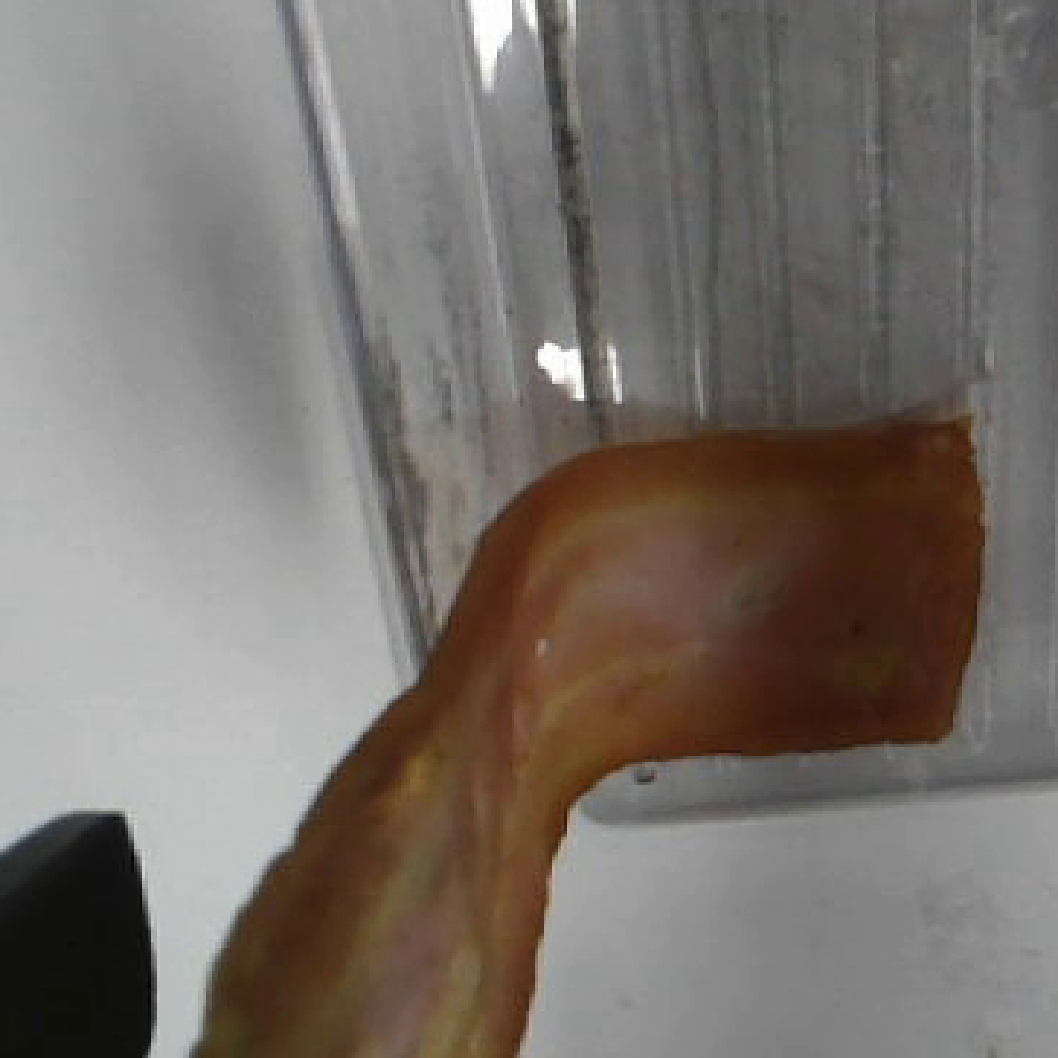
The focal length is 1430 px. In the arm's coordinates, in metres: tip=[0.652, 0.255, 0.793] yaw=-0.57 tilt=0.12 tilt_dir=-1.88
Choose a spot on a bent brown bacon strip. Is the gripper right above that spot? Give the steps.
Bent brown bacon strip: at (736, 591)
Where the gripper would land: (669, 592)
Gap right in the picture ≈ 0.008 m
Gap up in the picture ≈ -0.001 m
Picture right, in the arm's axes = (cos(yaw), sin(yaw)) = (cos(-0.57), sin(-0.57)) = (0.842, -0.540)
Picture up, in the arm's axes = (-sin(yaw), cos(yaw)) = (0.540, 0.842)
Move = gap right × picture right + gap up × picture up = 0.008 × (0.842, -0.540) + (-0.001) × (0.540, 0.842) = (0.006, -0.005) m
Goal = tip + move = (0.652, 0.255) + (0.006, -0.005) = (0.658, 0.250) m
Length of the move = √(0.006² + (-0.005)²) = 0.008 m
Lined up (within 0.02 m)? 0.008 < 0.02, so yes
